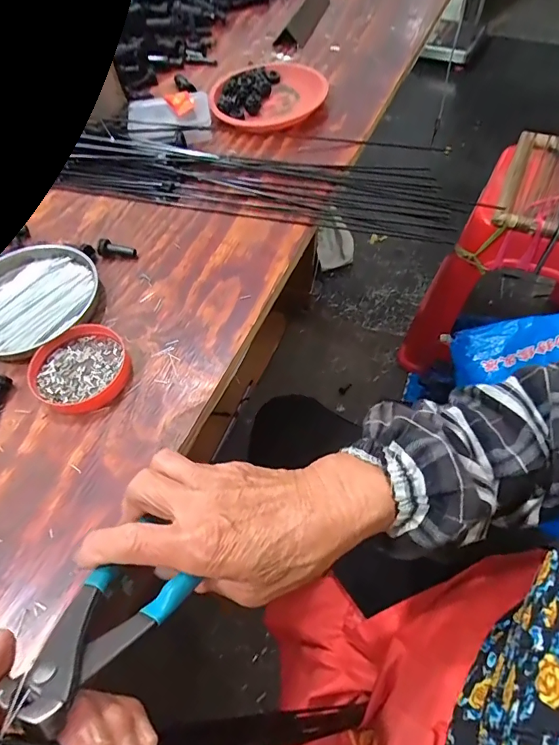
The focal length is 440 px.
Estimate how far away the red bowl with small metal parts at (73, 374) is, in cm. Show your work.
Opposite edges: (27, 368), (132, 368)
True size ≈ 8.8 cm
Apparent size = 132 - 27 = 105 px
Distance = focal length × true size / apparent size = 440 × 8.8 / 105 = 36.9 cm
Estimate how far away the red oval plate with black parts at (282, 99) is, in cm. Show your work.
Opposite edges: (211, 112), (328, 83)
True size ≈ 15.8 cm
Apparent size = √((328 - 211)² + (112 - 83)²) = 121 px
Distance = focal length × true size / apparent size = 440 × 15.8 / 121 = 57.5 cm
